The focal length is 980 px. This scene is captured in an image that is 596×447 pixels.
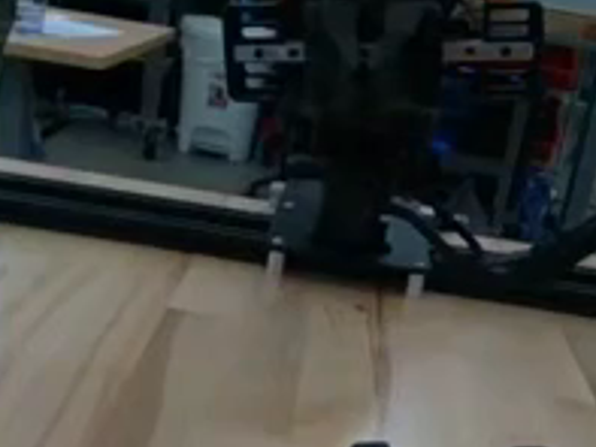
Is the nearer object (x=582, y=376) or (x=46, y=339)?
(x=46, y=339)

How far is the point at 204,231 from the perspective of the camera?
77.0 cm

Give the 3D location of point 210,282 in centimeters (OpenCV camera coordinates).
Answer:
(-6.1, 4.3, 70.6)

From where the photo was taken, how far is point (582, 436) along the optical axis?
1.799ft

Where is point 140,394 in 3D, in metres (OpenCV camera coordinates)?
(-0.083, 0.092, 0.525)

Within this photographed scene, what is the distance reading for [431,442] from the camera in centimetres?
51.5

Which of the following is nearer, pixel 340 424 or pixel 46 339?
pixel 340 424

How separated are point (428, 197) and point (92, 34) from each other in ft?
6.005

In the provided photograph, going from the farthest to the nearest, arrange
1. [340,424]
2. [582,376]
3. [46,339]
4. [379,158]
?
[379,158] → [582,376] → [46,339] → [340,424]

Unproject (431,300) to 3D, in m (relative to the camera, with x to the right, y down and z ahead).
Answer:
(0.102, 0.059, 0.738)

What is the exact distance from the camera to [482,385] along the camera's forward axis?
0.600m

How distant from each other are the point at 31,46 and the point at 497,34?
5.634ft

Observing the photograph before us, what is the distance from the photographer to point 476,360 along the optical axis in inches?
25.11

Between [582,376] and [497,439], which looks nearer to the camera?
[497,439]

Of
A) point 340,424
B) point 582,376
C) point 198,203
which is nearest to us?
point 340,424

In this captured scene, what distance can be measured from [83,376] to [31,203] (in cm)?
27.2

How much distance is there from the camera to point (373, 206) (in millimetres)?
740

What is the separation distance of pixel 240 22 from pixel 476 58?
141 millimetres

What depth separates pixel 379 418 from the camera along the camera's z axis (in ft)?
1.754

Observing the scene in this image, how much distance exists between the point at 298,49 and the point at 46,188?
12.15 inches

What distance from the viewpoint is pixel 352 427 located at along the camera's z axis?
0.523 meters

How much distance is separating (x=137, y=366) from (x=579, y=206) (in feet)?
7.362

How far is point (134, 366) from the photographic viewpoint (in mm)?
558
